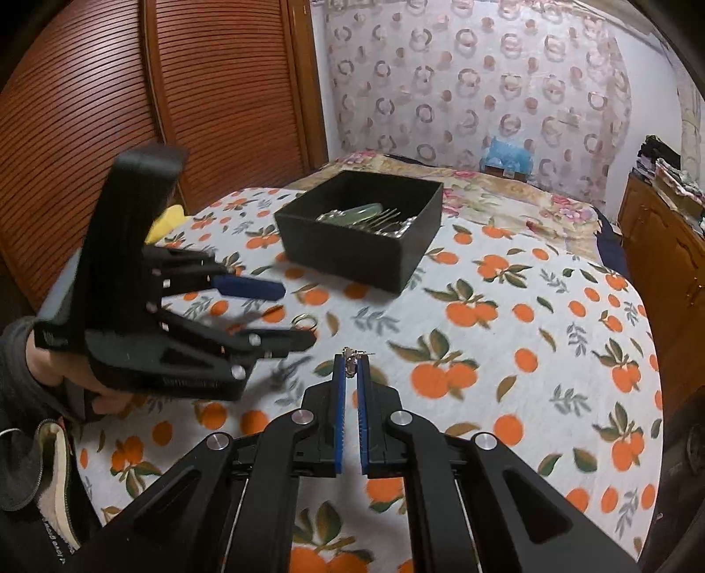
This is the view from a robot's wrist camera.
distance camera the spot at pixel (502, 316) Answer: 19.8 cm
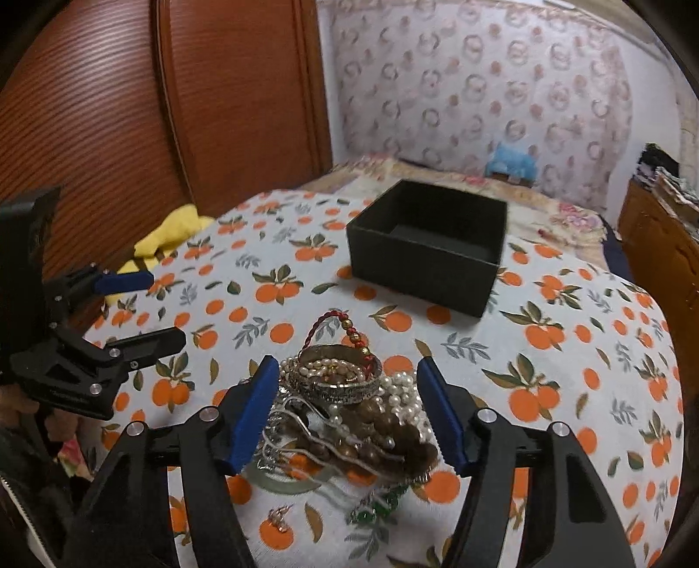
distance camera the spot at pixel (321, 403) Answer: 14.8 cm
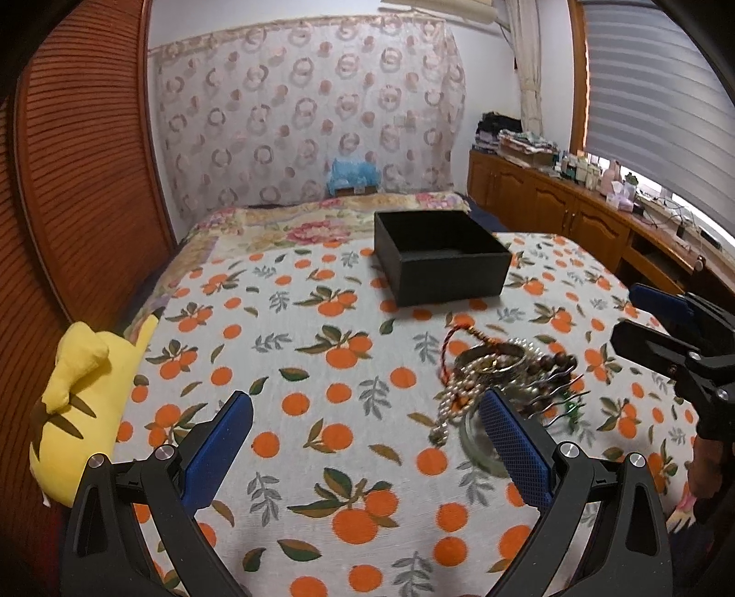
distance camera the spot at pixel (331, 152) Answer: 183.7 cm
